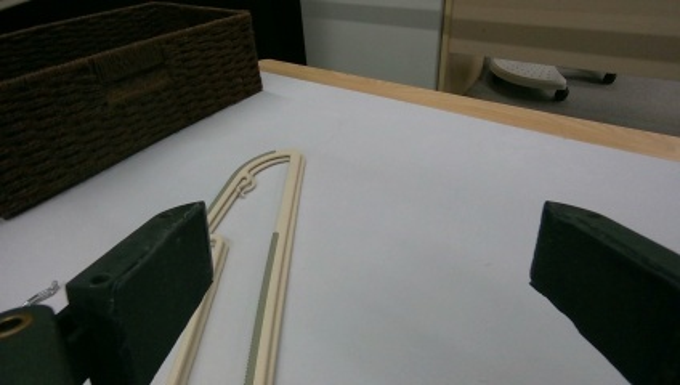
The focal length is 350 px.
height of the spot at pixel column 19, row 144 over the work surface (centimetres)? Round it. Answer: It's 7 cm up.
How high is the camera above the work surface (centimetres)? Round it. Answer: The camera is at 22 cm.
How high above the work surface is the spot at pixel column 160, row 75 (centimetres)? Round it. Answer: Its height is 8 cm.
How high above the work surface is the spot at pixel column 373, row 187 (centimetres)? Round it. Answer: It's 0 cm up.
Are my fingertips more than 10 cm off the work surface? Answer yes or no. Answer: Yes.
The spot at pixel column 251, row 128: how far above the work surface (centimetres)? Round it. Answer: Its height is 0 cm.
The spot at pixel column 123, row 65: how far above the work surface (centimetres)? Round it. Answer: Its height is 11 cm.
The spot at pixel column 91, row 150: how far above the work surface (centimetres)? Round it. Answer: Its height is 3 cm.
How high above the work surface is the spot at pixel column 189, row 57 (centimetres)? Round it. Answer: Its height is 9 cm.
